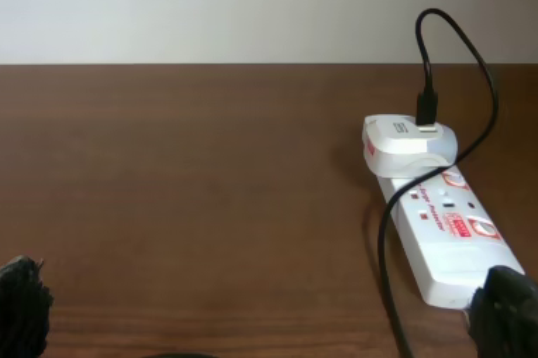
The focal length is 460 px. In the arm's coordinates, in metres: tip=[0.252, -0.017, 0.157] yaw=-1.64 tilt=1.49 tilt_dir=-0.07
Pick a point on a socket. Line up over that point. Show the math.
Socket: at (448, 234)
Going straight down, the gripper lands: below the image
Error right in the image ≈ 0.125 m
Error up in the image ≈ 0.168 m
Image right, in the arm's axes = (cos(yaw), sin(yaw)) = (cos(-1.64), sin(-1.64)) = (-0.069, -0.998)
Image up, in the arm's axes = (-sin(yaw), cos(yaw)) = (0.998, -0.069)
Move = error right × image right + error up × image up = 0.125 × (-0.069, -0.998) + 0.168 × (0.998, -0.069) = (0.159, -0.136) m
Target = tip + move = (0.252, -0.017) + (0.159, -0.136) = (0.411, -0.153) m
Distance to move = √(0.159² + (-0.136)²) = 0.209 m
Lined up before the move (within 0.02 m)? 0.209 ≥ 0.02, so no
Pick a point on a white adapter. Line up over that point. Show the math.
White adapter: at (410, 141)
Going straight down, the gripper lands: below the image
Error right in the image ≈ 0.113 m
Error up in the image ≈ 0.238 m
Image right, in the arm's axes = (cos(yaw), sin(yaw)) = (cos(-1.64), sin(-1.64)) = (-0.069, -0.998)
Image up, in the arm's axes = (-sin(yaw), cos(yaw)) = (0.998, -0.069)
Move = error right × image right + error up × image up = 0.113 × (-0.069, -0.998) + 0.238 × (0.998, -0.069) = (0.230, -0.129) m
Target = tip + move = (0.252, -0.017) + (0.230, -0.129) = (0.482, -0.146) m
Distance to move = √(0.230² + (-0.129)²) = 0.264 m
Lined up before the move (within 0.02 m)? 0.264 ≥ 0.02, so no
